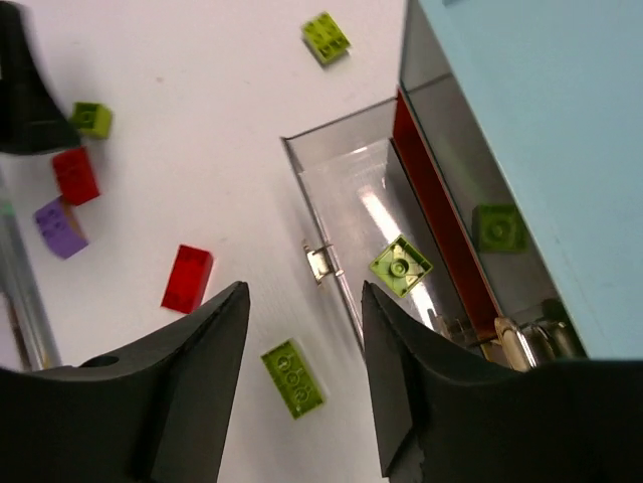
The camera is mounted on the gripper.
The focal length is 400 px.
Q1. Please say if the dark green lego near (284, 362) is on the left or right of the tool.
A: left B: right
A1. A

Q2. Left or right of the claw is the small yellow-green brick near (92, 118)?
A: left B: right
A2. A

Q3. Say whether the arm needs to shift left or right to align with the red lego near (193, 264).
A: left B: right
A3. A

Q4. After going 6 inches forward, am I still short of the small yellow-green brick near (92, 118)?
A: Yes B: No
A4. A

